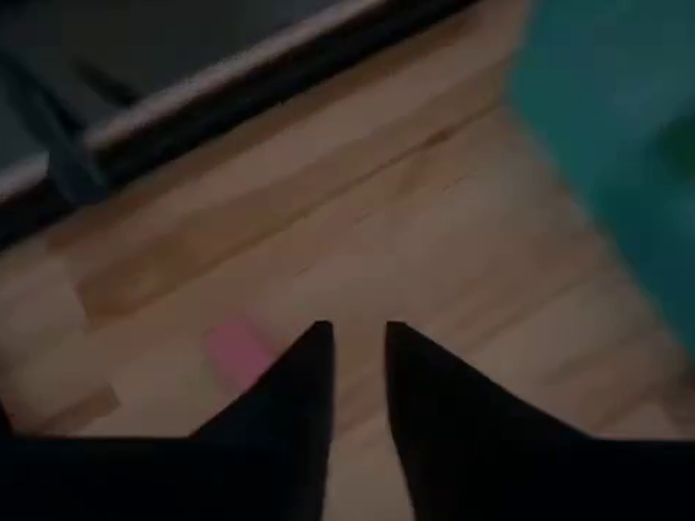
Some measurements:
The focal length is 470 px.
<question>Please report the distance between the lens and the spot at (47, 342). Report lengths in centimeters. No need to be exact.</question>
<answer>I'd estimate 26cm.</answer>
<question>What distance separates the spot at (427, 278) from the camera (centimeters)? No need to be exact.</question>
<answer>That's 28cm.</answer>
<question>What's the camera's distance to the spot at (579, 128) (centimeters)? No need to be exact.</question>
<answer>It's roughly 25cm from the lens.</answer>
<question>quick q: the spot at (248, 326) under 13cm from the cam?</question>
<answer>no</answer>
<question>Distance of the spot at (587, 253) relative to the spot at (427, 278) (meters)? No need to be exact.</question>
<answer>I'd say 0.10m.</answer>
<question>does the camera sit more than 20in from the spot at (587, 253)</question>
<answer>no</answer>
